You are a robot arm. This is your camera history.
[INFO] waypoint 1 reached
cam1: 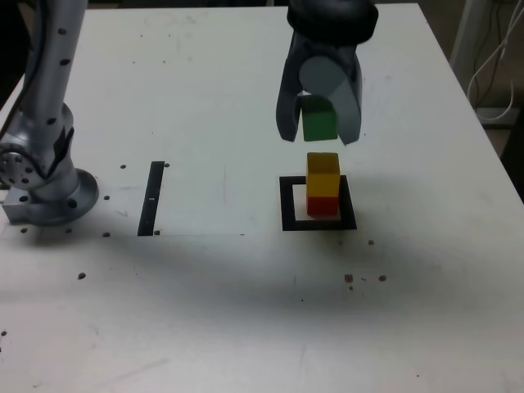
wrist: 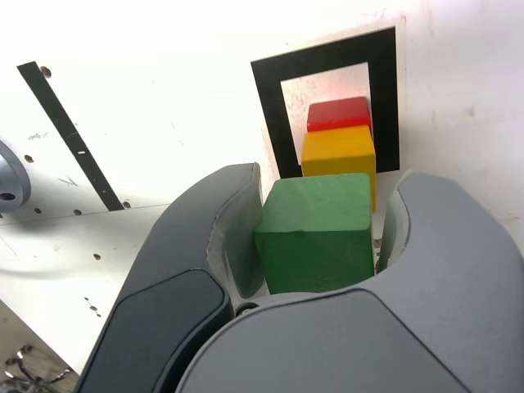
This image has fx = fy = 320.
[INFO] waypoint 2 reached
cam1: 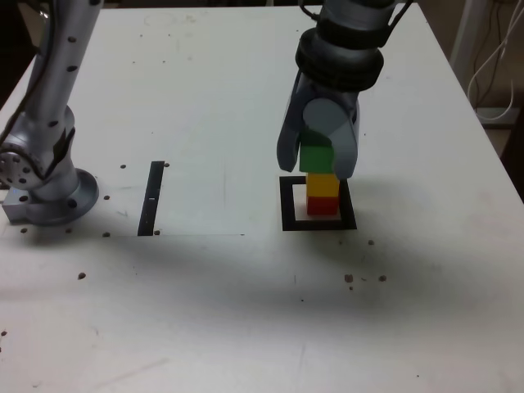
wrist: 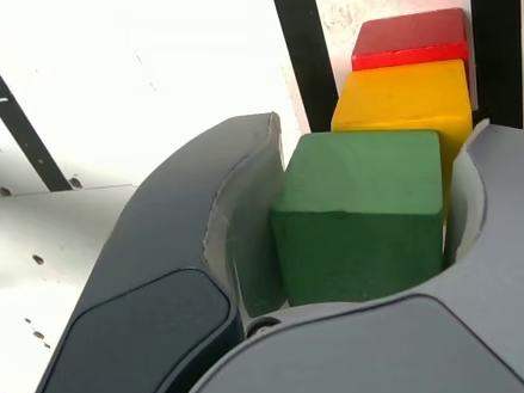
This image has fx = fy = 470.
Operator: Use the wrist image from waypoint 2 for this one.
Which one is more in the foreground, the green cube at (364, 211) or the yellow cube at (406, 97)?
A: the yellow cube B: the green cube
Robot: B
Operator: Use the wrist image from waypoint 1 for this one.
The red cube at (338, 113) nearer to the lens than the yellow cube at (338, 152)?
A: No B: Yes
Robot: A
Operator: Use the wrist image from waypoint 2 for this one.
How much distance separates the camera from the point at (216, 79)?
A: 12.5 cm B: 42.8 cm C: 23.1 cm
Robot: C
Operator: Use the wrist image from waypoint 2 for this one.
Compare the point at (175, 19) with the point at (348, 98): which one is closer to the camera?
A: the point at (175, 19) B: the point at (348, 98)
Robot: B
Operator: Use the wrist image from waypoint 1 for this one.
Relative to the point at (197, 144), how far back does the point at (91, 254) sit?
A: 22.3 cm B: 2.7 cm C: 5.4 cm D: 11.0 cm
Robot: D
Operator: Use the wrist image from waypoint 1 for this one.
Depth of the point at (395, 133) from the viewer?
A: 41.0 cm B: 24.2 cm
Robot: B
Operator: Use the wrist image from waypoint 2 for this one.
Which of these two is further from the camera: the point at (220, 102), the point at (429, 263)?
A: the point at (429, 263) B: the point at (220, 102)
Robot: B
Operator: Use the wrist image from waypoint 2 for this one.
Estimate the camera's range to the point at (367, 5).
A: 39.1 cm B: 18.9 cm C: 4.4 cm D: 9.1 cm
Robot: B
